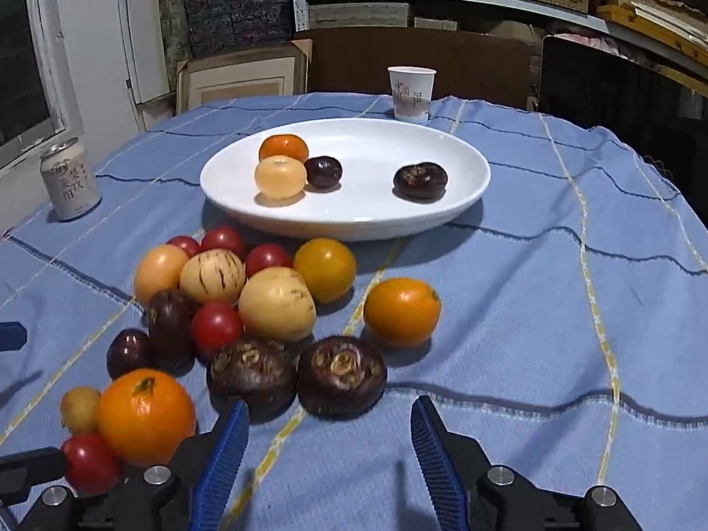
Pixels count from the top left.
Trimming the image upward from its lower edge, which of the cup or the dark brown fruit at (344, 374) is the last to be trimmed off?
Options: the dark brown fruit | the cup
Answer:
the cup
Rebuilding this photo as paper cutout layers, should the cup be placed behind the dark brown fruit at (344, 374)?
Options: no | yes
Answer:
yes
